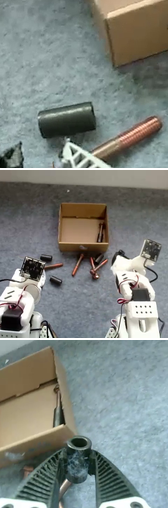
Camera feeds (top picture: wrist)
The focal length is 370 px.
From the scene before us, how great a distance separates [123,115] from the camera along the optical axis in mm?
241

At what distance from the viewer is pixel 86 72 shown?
26.2 centimetres

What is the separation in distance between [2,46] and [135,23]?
114 mm

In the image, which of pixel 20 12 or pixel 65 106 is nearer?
pixel 65 106

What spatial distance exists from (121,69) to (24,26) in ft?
0.292

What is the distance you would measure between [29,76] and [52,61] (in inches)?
0.81

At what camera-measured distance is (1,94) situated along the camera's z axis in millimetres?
266

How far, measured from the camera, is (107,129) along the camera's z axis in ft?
0.781

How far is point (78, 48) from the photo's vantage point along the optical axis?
27.4 cm

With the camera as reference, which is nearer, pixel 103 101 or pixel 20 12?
pixel 103 101

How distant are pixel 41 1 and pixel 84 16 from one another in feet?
0.138

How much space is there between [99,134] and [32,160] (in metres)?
0.046

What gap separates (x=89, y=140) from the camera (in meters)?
0.236

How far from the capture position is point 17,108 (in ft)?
0.844

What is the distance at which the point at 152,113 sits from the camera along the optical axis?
238 millimetres

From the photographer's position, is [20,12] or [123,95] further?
[20,12]

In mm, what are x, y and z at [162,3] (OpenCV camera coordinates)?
(43, -44, 216)

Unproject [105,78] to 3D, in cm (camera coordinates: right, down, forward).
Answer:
(1.4, -0.4, 25.7)

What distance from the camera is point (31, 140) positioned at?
24.3cm

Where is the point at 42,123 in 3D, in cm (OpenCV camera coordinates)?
(-2.6, 2.5, 23.1)

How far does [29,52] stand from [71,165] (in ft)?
0.575
